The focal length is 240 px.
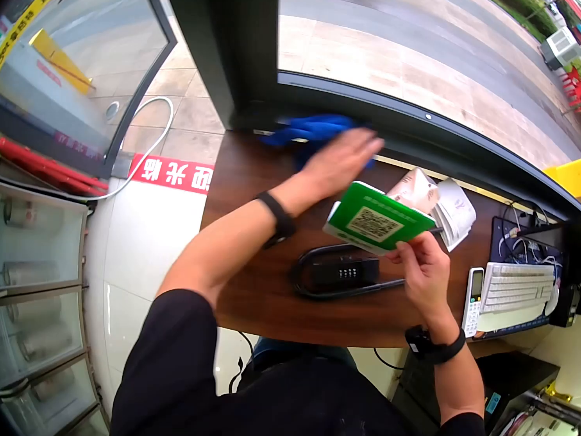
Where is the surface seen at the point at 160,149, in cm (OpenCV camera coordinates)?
(-88.6, -45.0, 140.8)

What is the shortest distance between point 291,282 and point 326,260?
7.7 cm

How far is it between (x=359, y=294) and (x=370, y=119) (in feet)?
1.119

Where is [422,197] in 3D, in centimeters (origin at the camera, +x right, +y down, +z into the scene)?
(24.2, -3.7, 39.6)

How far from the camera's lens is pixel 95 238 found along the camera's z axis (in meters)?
1.198

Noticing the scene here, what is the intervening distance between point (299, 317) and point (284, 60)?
180.1cm

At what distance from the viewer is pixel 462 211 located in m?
0.443

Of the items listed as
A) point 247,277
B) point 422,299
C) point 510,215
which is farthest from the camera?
point 510,215

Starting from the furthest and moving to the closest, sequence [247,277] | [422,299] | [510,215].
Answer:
[510,215] → [247,277] → [422,299]

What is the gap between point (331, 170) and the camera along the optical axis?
1.270ft

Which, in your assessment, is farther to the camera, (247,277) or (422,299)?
(247,277)

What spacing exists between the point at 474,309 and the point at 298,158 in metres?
0.551

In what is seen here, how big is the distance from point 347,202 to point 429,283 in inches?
6.05

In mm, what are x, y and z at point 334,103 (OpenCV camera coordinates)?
(82, -225, 428)

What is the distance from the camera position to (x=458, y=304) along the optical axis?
1.453 feet

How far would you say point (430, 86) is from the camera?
62.03 inches

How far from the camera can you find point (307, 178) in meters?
0.384

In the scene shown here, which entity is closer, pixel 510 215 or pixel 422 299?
pixel 422 299

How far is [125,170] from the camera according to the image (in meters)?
1.282

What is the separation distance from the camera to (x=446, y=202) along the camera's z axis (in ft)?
1.456

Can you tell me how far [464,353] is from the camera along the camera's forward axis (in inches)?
10.06

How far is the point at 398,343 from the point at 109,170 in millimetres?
1774
